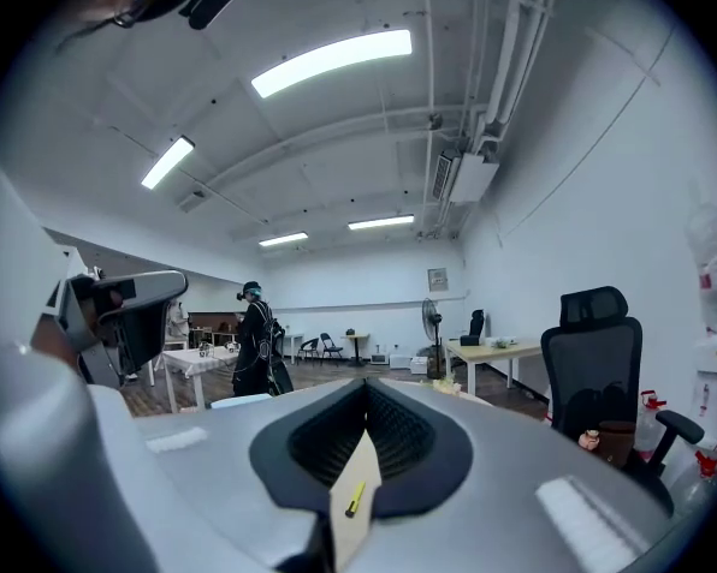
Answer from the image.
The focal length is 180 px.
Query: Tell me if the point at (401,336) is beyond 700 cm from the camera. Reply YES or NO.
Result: NO
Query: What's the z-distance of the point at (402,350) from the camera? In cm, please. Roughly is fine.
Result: 449
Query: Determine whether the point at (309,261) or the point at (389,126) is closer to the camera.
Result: point at (389,126)
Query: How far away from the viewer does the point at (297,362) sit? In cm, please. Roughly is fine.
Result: 475
